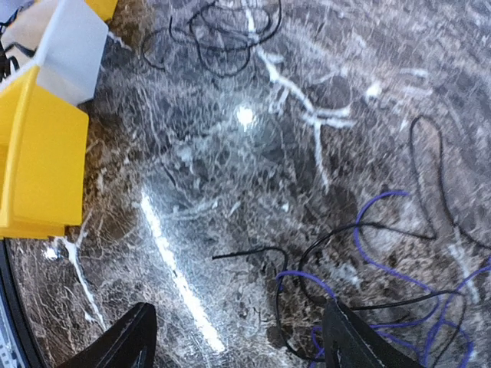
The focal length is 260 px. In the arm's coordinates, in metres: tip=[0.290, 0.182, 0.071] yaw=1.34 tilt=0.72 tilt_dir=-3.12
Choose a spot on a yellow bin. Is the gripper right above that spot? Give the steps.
Yellow bin: at (43, 129)
Going straight down, the gripper lands at: (260, 293)
Offset right in the picture ≈ -0.149 m
Offset up in the picture ≈ 0.106 m
Picture right, in the arm's axes = (cos(yaw), sin(yaw)) = (cos(1.34), sin(1.34)) = (0.229, 0.973)
Picture up, in the arm's axes = (-sin(yaw), cos(yaw)) = (-0.973, 0.229)
Move = offset right × picture right + offset up × picture up = -0.149 × (0.229, 0.973) + 0.106 × (-0.973, 0.229) = (-0.137, -0.121) m
Goal = tip + move = (0.290, 0.182) + (-0.137, -0.121) = (0.153, 0.061) m
Length of the move = √((-0.137)² + (-0.121)²) = 0.183 m
Lined up (within 0.02 m)? 0.183 ≥ 0.02, so no
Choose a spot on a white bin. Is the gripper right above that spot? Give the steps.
White bin: at (67, 34)
Going straight down, the gripper lands at: (260, 293)
Offset right in the picture ≈ -0.155 m
Offset up in the picture ≈ 0.201 m
Picture right, in the arm's axes = (cos(yaw), sin(yaw)) = (cos(1.34), sin(1.34)) = (0.229, 0.973)
Picture up, in the arm's axes = (-sin(yaw), cos(yaw)) = (-0.973, 0.229)
Move = offset right × picture right + offset up × picture up = -0.155 × (0.229, 0.973) + 0.201 × (-0.973, 0.229) = (-0.231, -0.105) m
Goal = tip + move = (0.290, 0.182) + (-0.231, -0.105) = (0.059, 0.077) m
Length of the move = √((-0.231)² + (-0.105)²) = 0.254 m
Lined up (within 0.02 m)? 0.254 ≥ 0.02, so no
